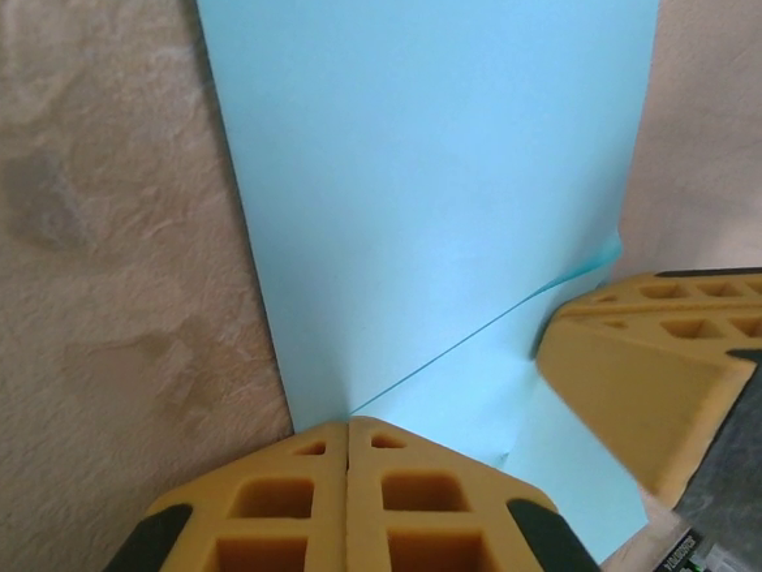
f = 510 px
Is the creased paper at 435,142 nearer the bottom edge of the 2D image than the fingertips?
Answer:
no
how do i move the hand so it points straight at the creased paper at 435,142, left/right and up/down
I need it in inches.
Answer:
right 0.6 inches, then up 2.1 inches
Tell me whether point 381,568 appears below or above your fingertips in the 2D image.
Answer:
below
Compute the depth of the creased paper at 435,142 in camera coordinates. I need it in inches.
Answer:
approximately 3.2 inches
